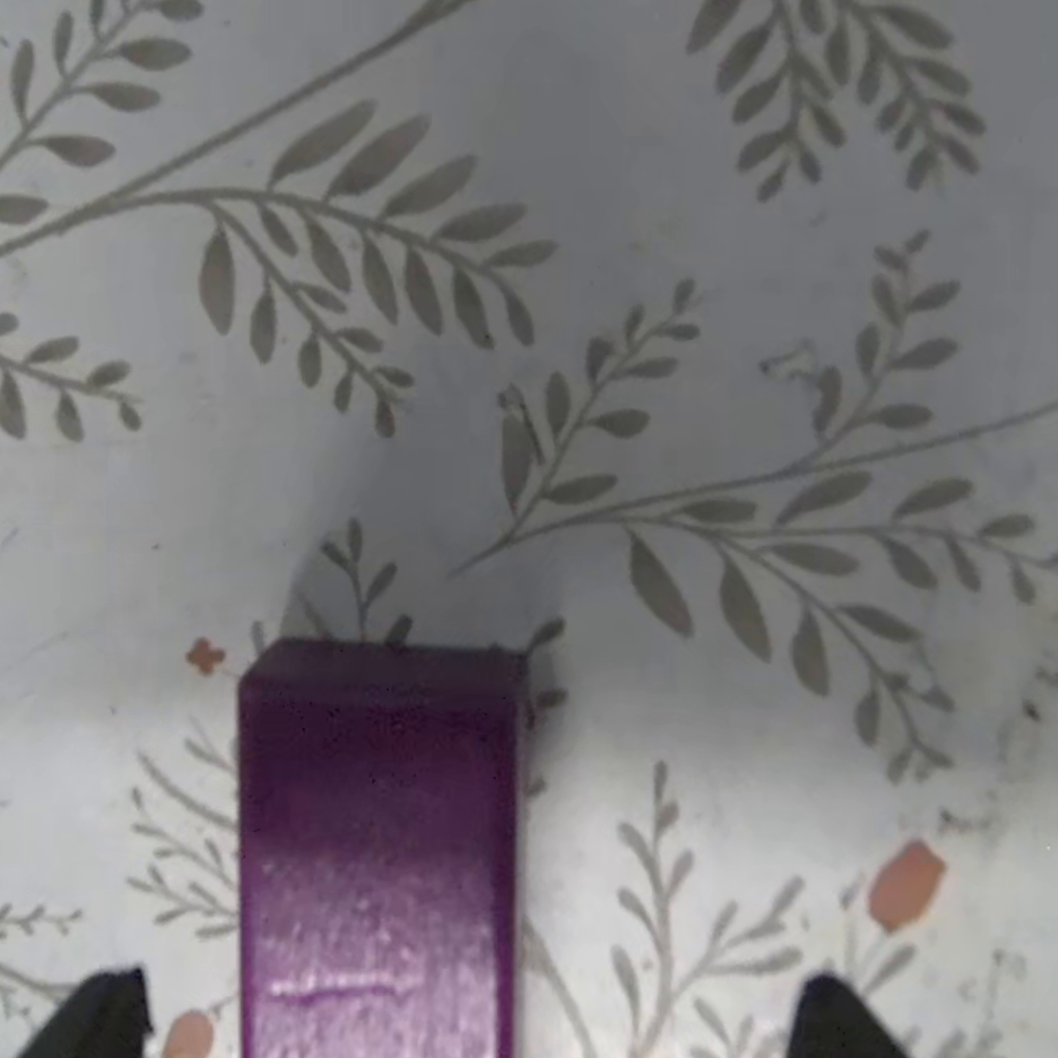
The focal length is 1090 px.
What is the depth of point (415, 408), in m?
0.12
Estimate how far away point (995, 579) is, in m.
0.11
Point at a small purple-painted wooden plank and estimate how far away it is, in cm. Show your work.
Position in the image: (376, 945)
Edge pixels: (240, 956), (516, 963)
Size in pixels = √((516 - 240)² + (963 - 956)²) = 276 px
Actual size ≈ 2.8 cm
Depth = focal length × actual size / size in pixels = 1090 × 2.8 / 276 = 11.1 cm
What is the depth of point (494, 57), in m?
0.11
